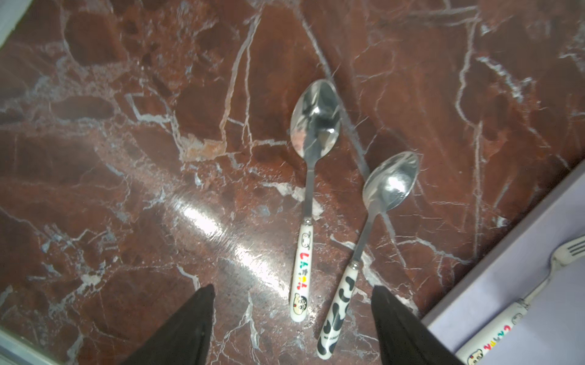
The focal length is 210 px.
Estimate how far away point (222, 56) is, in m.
0.15
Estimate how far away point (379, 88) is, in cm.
16.0
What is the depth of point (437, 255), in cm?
18.8
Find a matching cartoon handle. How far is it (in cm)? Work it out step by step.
Pixel: (301, 274)
Edge pixels: (297, 321), (306, 220)
Span in pixels = sqrt((306 - 297)^2 + (321 - 220)^2) = 101 px
True span ≈ 8.1 cm
Distance from the camera = focal length * true span / span in pixels = 210 * 8.1 / 101 = 16.8 cm
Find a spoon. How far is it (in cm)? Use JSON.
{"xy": [315, 120], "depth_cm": 13.5}
